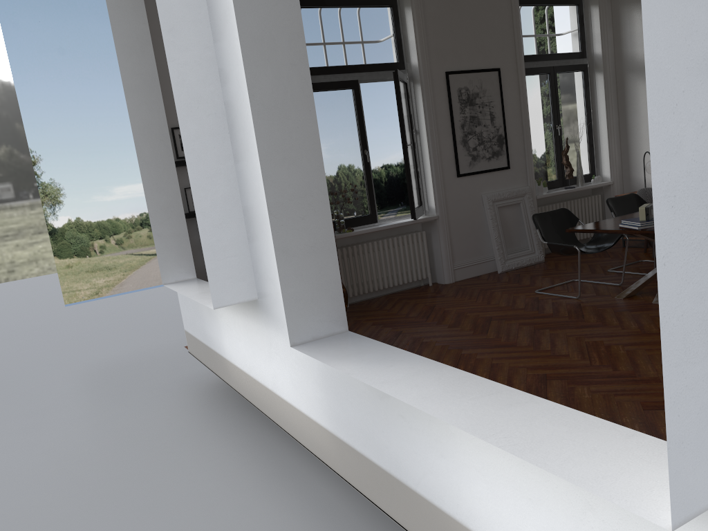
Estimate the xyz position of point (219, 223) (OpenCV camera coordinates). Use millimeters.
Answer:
(-843, -346, 3840)

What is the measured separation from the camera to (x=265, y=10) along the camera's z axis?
2.56 m

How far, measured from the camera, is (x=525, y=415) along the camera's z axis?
1702 millimetres

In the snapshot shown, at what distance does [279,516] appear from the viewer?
3.78 m

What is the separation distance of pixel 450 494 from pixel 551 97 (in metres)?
7.83

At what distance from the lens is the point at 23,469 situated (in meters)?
5.05

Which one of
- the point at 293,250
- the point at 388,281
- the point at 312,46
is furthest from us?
the point at 388,281

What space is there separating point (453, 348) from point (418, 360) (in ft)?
9.94

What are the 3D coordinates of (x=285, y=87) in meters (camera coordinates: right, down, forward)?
(-0.29, -0.82, 2.63)

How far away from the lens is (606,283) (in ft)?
22.0

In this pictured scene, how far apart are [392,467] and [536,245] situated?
20.6 feet

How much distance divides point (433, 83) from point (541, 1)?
247 cm

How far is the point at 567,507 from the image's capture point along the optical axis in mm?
1801

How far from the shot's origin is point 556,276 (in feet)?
24.6

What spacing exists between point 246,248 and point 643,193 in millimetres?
5746

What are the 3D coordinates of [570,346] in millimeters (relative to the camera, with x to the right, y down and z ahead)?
(1731, 536, 4894)

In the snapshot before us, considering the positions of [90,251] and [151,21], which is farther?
[90,251]

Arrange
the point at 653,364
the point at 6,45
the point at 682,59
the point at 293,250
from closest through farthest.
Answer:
the point at 682,59
the point at 293,250
the point at 653,364
the point at 6,45

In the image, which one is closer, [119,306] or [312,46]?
[312,46]

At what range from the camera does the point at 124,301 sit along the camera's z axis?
13.0 metres

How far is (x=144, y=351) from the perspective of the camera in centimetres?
841

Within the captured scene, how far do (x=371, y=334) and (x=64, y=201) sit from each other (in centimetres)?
538
